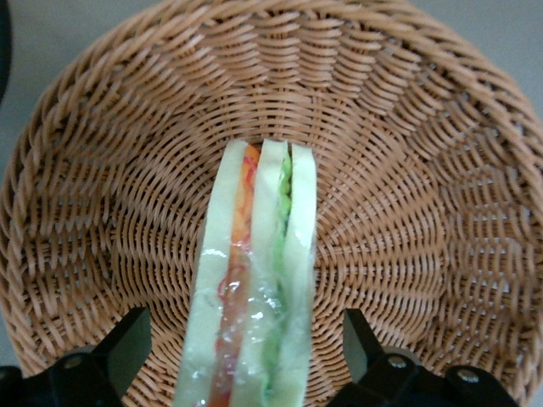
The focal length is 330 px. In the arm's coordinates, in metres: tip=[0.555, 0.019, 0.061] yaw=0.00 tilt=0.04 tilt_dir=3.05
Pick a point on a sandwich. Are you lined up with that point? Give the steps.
Sandwich: at (246, 355)
Going straight down, the gripper lands at: (249, 313)
Offset right in the picture ≈ 0.003 m
Offset up in the picture ≈ 0.002 m
Picture right, in the arm's axes = (cos(yaw), sin(yaw)) = (cos(0.00), sin(0.00)) = (1.000, 0.000)
Picture up, in the arm's axes = (-sin(yaw), cos(yaw)) = (0.000, 1.000)
Move = offset right × picture right + offset up × picture up = 0.003 × (1.000, 0.000) + 0.002 × (0.000, 1.000) = (0.003, 0.002) m
New position = tip + move = (0.555, 0.019) + (0.003, 0.002) = (0.558, 0.021) m
Length of the move = √(0.003² + 0.002²) = 0.004 m
Lined up (within 0.02 m)? 0.004 < 0.02, so yes
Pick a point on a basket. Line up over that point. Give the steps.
Basket: at (407, 170)
Going straight down, the gripper lands at: (249, 313)
Offset right in the picture ≈ 0.090 m
Offset up in the picture ≈ 0.069 m
Picture right, in the arm's axes = (cos(yaw), sin(yaw)) = (cos(0.00), sin(0.00)) = (1.000, 0.000)
Picture up, in the arm's axes = (-sin(yaw), cos(yaw)) = (0.000, 1.000)
Move = offset right × picture right + offset up × picture up = 0.090 × (1.000, 0.000) + 0.069 × (0.000, 1.000) = (0.090, 0.069) m
New position = tip + move = (0.555, 0.019) + (0.090, 0.069) = (0.645, 0.088) m
Length of the move = √(0.090² + 0.069²) = 0.113 m
Lined up to begin with (within 0.02 m)? 0.113 ≥ 0.02, so no
